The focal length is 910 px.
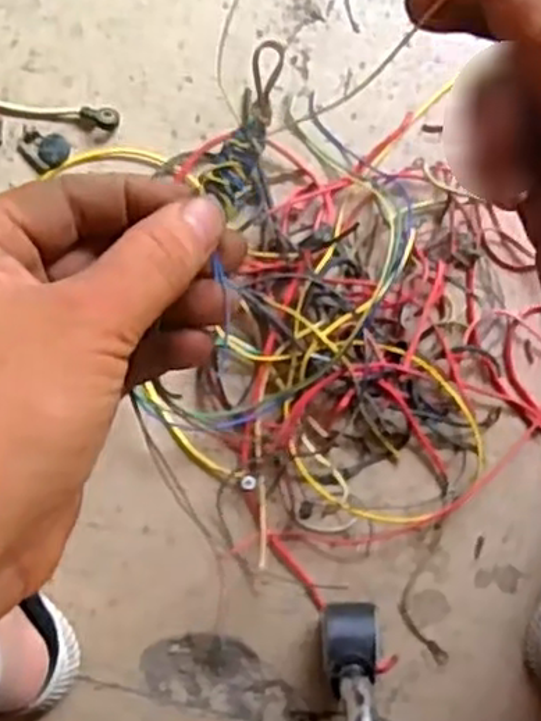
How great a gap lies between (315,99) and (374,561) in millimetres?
355

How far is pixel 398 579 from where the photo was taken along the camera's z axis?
0.680 m

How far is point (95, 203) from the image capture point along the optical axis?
0.883 ft

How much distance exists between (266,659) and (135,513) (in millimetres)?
146

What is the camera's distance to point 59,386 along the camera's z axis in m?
0.221

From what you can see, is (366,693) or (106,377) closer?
(106,377)

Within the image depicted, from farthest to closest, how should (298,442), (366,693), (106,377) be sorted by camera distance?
(298,442) → (366,693) → (106,377)

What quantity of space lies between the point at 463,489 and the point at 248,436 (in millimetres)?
168

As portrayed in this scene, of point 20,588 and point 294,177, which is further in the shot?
point 294,177

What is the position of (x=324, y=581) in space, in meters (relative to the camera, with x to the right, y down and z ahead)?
(0.041, 0.165, 0.668)

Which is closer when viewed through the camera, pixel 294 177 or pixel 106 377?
pixel 106 377

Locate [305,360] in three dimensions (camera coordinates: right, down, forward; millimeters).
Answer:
(26, 1, 658)

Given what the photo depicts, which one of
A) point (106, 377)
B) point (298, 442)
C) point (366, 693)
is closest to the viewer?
point (106, 377)

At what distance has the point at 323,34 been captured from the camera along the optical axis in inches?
28.00

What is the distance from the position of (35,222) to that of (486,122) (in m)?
0.130

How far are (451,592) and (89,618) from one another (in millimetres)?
272

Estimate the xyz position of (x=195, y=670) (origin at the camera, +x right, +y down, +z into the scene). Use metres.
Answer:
(-0.056, 0.232, 0.673)

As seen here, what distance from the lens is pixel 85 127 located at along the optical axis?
687 mm

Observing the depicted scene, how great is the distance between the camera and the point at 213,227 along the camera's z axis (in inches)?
10.46

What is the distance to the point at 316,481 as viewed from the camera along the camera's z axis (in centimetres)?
65.2

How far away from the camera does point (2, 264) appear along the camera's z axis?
0.244 meters

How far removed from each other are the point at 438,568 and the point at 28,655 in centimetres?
30.2

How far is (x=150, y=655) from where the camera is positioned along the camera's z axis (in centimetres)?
67.1
